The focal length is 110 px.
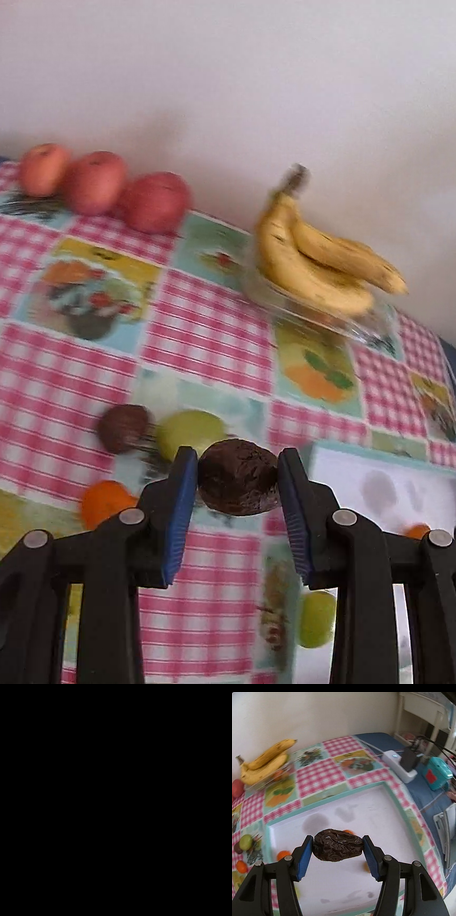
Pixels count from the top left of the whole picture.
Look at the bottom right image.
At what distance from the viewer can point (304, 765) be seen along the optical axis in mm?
293

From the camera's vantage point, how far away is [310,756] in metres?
0.31

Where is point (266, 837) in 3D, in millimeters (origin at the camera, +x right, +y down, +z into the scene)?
(-156, 66, 163)

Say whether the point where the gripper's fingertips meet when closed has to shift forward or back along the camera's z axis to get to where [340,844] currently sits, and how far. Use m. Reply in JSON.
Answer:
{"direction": "back", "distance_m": 0.037}

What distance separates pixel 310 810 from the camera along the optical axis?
0.20 metres

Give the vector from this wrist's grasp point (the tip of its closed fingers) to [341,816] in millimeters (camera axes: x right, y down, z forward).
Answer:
(2, -20, 78)

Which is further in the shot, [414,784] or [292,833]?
[414,784]

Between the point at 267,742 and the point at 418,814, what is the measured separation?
1.645ft

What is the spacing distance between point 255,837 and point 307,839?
21.9 centimetres

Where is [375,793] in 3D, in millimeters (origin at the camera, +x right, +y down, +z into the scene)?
(68, -24, 223)

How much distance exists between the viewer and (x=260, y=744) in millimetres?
242

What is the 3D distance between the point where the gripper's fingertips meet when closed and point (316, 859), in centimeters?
8.0

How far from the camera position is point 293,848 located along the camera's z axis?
17.7cm

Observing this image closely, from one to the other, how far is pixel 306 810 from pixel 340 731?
13.10 inches

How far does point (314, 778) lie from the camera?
9.90 inches

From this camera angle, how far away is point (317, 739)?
33.9cm

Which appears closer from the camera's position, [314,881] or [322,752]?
[314,881]

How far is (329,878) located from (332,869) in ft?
0.06

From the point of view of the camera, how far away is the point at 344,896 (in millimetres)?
134

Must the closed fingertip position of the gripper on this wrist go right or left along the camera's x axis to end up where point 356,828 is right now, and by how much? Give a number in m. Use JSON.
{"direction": "right", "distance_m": 0.030}

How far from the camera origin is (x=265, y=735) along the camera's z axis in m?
0.23

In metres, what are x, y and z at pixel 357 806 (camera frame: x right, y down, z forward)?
(0.027, 0.005, 0.213)

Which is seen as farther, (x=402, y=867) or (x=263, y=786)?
(x=263, y=786)

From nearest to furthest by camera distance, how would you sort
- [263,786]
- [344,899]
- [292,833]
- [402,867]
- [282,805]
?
[402,867] → [344,899] → [292,833] → [282,805] → [263,786]

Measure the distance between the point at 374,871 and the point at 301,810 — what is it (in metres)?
0.17

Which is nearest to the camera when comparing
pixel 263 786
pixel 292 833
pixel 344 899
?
pixel 344 899

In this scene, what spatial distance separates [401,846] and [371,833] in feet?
0.22
